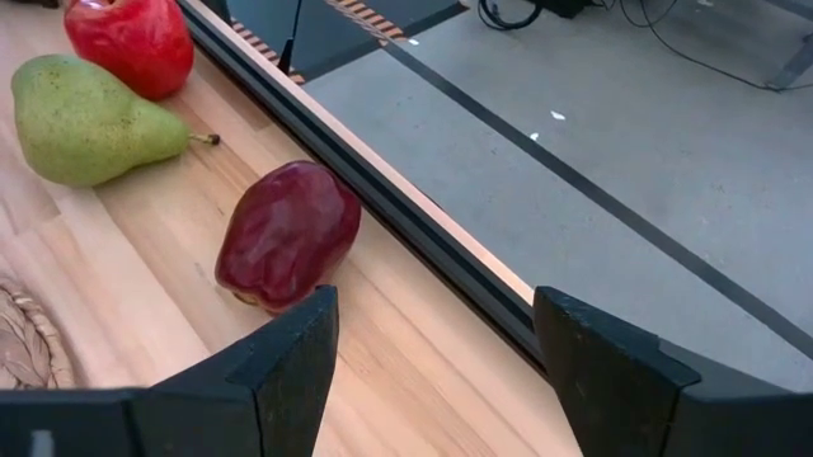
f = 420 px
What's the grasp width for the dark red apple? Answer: 0.064 m
